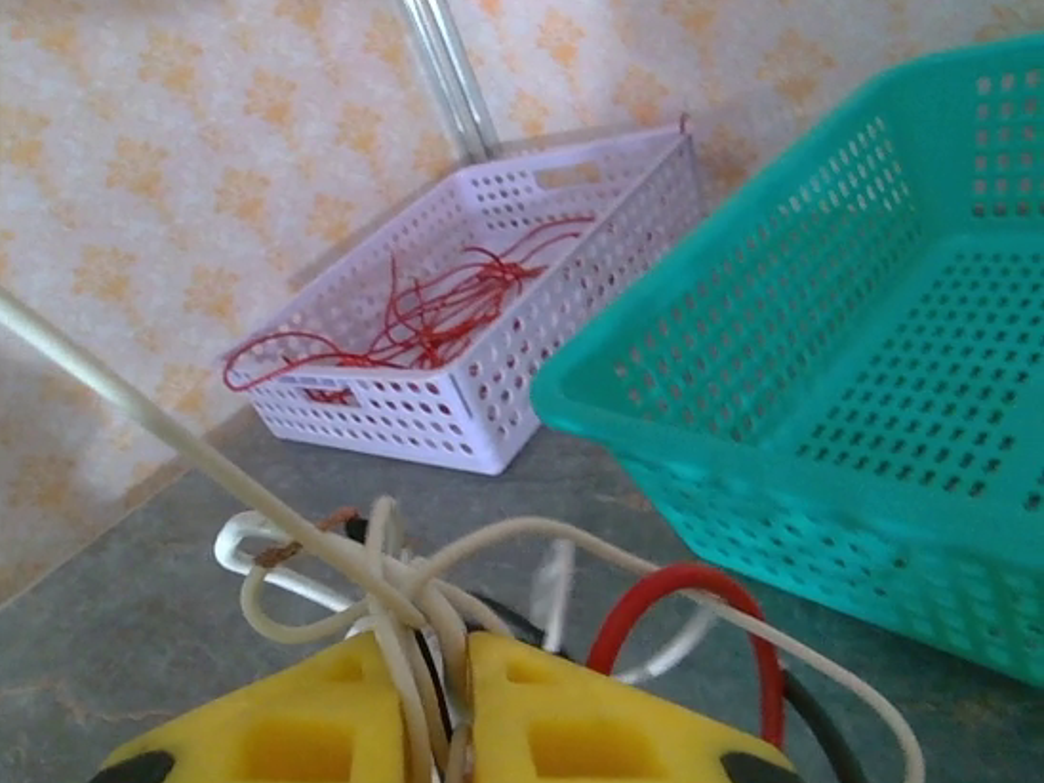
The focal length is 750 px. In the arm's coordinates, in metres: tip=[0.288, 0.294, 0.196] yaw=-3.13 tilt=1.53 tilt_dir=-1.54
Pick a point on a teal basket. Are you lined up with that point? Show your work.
Teal basket: at (820, 381)
Where the gripper would land if it went straight down: (448, 674)
Gap right in the image: about 0.137 m
Gap up in the image: about 0.270 m
Image right, in the arm's axes = (cos(yaw), sin(yaw)) = (cos(-3.13), sin(-3.13)) = (-1.000, -0.012)
Image up, in the arm's axes = (-sin(yaw), cos(yaw)) = (0.012, -1.000)
Move = gap right * image right + gap up * image up = 0.137 * (-1.000, -0.012) + 0.270 * (0.012, -1.000) = (-0.134, -0.272) m
New position = tip + move = (0.288, 0.294) + (-0.134, -0.272) = (0.154, 0.022) m
Length of the move = sqrt((-0.134)^2 + (-0.272)^2) = 0.303 m
Lined up (within 0.02 m)? 0.303 >= 0.02, so no
